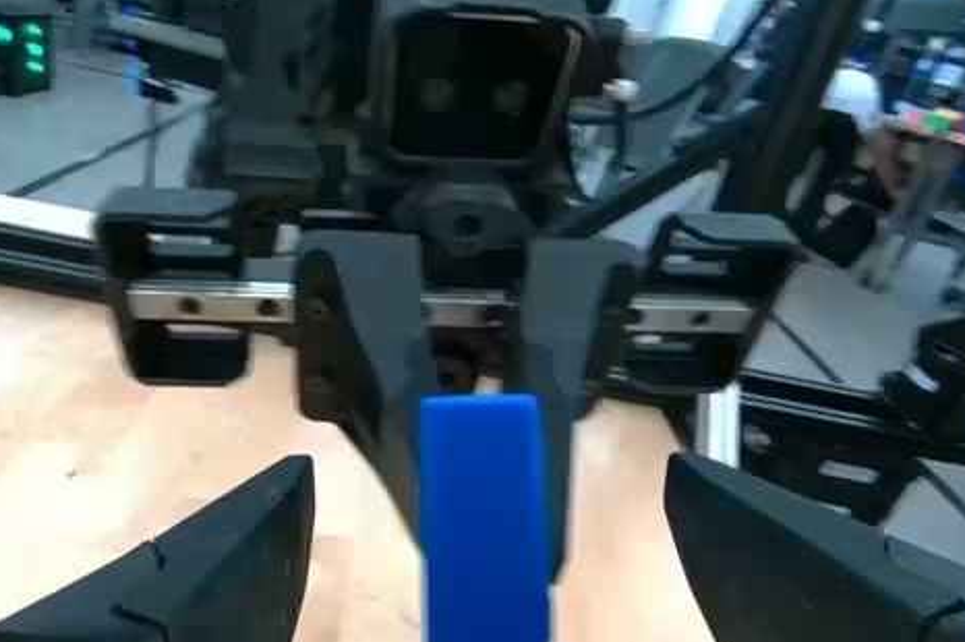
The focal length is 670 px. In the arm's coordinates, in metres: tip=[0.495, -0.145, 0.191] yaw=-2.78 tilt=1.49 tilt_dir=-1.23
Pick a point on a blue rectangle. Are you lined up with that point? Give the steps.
Blue rectangle: at (483, 452)
Spot straight below the gripper: below the picture
Error right in the picture ≈ -0.005 m
Error up in the picture ≈ -0.014 m, ignoring height (the point only appears above the landing spot because of the viewpoint)
Picture right, in the arm's axes = (cos(yaw), sin(yaw)) = (cos(-2.78), sin(-2.78)) = (-0.935, -0.354)
Picture up, in the arm's axes = (-sin(yaw), cos(yaw)) = (0.354, -0.935)
Move = error right × picture right + error up × picture up = -0.005 × (-0.935, -0.354) + (-0.014) × (0.354, -0.935) = (0.000, 0.015) m
New position = tip + move = (0.495, -0.145) + (0.000, 0.015) = (0.495, -0.130) m
Distance to move = √(0.000² + 0.015²) = 0.015 m
Lined up (within 0.02 m)? 0.015 < 0.02, so yes
